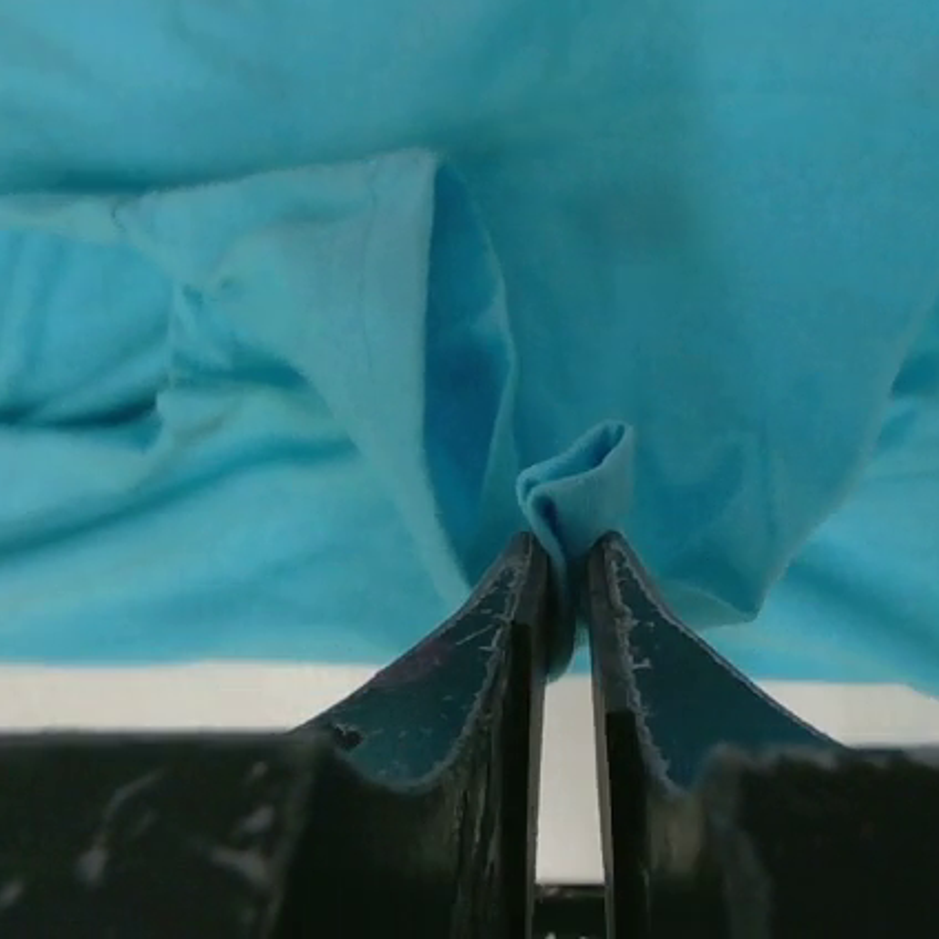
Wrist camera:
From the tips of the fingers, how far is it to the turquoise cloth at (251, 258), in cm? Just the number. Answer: 12.6
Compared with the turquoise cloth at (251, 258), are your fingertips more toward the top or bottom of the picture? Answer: bottom
